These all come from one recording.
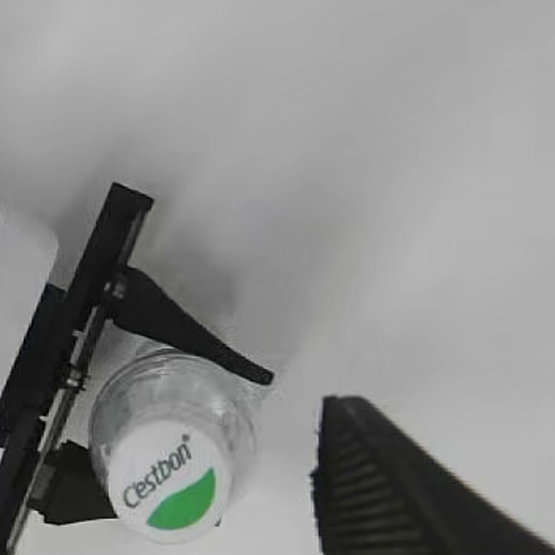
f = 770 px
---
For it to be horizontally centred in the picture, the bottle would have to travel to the right.
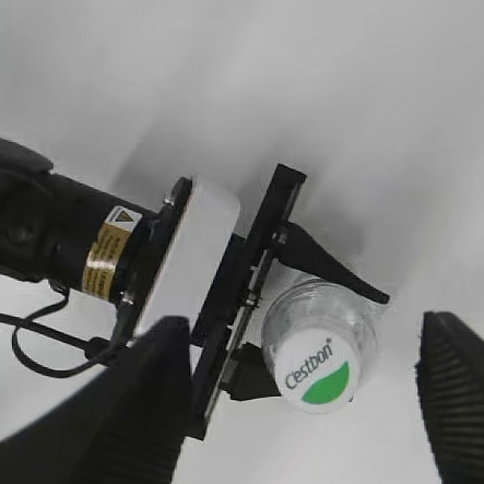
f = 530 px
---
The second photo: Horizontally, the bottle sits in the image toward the right.
